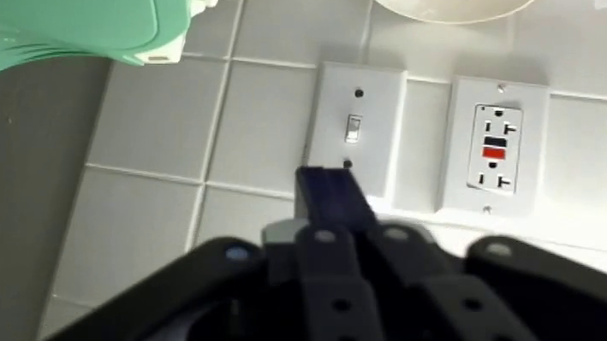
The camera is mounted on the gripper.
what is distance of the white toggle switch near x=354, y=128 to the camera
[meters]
Roughly 0.500m.
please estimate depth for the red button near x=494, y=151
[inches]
Roughly 19.2in.
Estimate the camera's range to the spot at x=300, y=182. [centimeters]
Roughly 16.0cm.
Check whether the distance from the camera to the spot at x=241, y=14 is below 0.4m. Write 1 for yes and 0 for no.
0
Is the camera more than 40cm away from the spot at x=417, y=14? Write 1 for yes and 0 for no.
1
